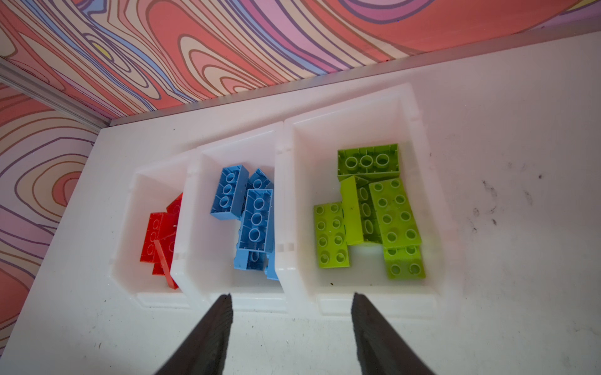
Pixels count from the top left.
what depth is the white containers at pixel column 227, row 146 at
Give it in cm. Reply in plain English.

The white containers at pixel column 227, row 146 appears at a camera distance of 24.8 cm.

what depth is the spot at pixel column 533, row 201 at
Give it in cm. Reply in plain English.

The camera is separated from the spot at pixel column 533, row 201 by 18.6 cm.

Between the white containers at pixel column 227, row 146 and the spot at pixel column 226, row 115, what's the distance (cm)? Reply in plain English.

The white containers at pixel column 227, row 146 and the spot at pixel column 226, row 115 are 17.0 cm apart.

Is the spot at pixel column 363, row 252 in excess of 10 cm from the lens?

yes

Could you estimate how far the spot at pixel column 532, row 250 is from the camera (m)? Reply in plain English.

In camera coordinates, the spot at pixel column 532, row 250 has a depth of 0.176 m.

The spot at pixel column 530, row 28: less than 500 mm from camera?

yes

